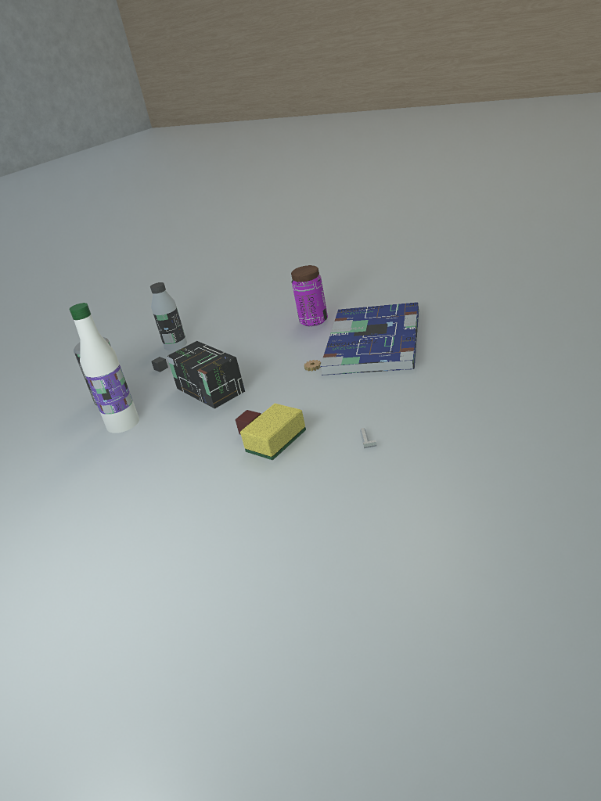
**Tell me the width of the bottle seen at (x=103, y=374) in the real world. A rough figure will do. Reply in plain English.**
roughly 58 mm

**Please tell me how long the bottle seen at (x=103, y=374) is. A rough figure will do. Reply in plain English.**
It comes to about 235 mm.

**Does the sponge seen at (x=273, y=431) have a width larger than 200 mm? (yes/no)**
No.

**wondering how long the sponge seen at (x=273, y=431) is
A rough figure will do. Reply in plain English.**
It comes to about 102 mm.

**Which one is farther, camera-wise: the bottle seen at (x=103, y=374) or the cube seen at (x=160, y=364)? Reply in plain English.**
The cube sits farther back.

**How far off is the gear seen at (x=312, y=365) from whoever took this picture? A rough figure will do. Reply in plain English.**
Somewhere near 1228 mm.

